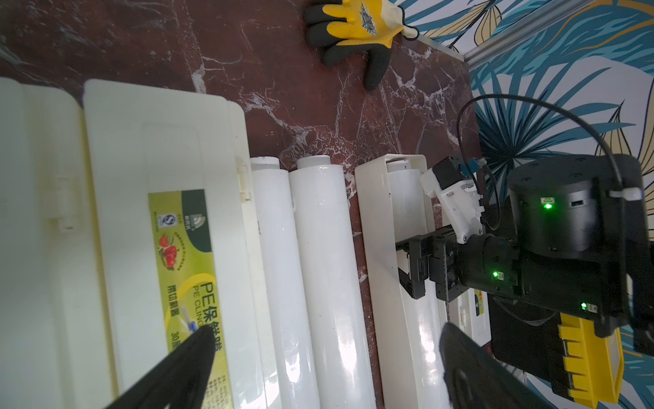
The side-to-side move that centers the gripper on the label at column 178, row 209 is 92 mm left.
The distance from the camera to the milky plastic wrap roll at column 323, row 226 is 243 mm.
